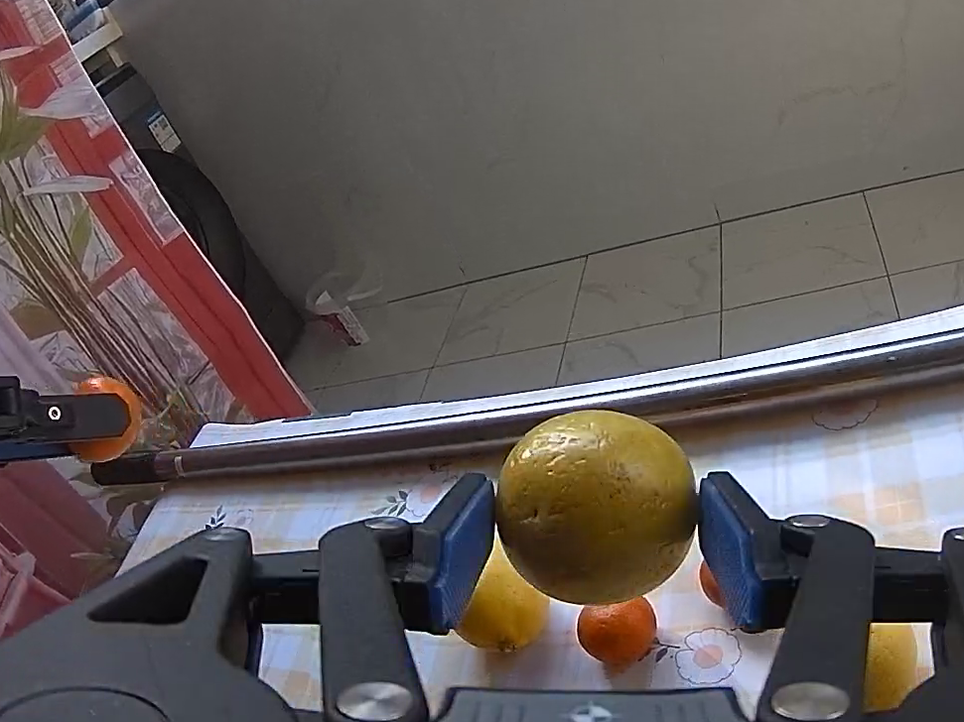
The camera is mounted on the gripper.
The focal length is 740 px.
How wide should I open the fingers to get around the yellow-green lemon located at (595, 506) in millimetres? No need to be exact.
About 34 mm, judging by the image.

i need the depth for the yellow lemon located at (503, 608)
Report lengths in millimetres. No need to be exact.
332 mm, roughly.

